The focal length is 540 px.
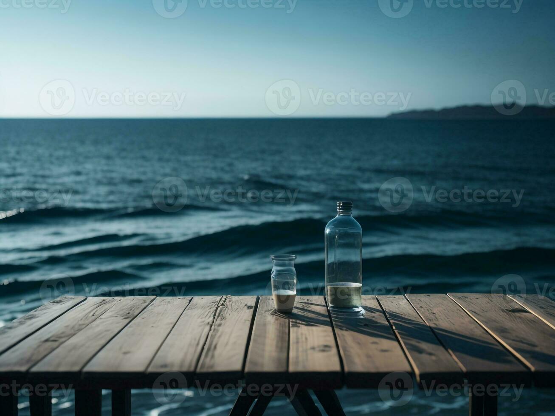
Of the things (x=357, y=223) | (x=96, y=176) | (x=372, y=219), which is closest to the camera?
(x=357, y=223)

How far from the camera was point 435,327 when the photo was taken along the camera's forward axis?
7.35 feet

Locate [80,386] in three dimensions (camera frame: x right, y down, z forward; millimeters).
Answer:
(-643, 584, 1752)

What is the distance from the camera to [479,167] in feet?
109

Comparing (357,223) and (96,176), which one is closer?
(357,223)

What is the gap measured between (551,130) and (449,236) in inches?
2903

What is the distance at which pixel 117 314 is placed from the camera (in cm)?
244

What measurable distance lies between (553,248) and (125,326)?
37.3ft

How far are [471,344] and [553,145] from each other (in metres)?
54.7

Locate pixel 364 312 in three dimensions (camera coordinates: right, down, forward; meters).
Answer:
(0.40, 0.48, 2.46)

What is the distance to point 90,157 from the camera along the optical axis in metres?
40.5

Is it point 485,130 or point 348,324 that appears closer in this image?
point 348,324

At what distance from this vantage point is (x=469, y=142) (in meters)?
54.9

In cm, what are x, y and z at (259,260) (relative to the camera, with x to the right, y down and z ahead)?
(-35, 101, 1028)

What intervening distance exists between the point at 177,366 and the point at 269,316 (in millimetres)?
679

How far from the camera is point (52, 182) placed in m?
25.8

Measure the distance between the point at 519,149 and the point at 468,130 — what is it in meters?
34.7

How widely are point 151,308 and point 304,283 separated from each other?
6.38 m

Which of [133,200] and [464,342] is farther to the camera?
[133,200]

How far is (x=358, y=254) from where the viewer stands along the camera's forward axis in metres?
2.55

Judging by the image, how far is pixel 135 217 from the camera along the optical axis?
14.8 m

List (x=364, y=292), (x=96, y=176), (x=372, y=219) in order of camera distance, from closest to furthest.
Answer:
(x=364, y=292)
(x=372, y=219)
(x=96, y=176)

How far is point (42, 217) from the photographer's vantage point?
14703 mm
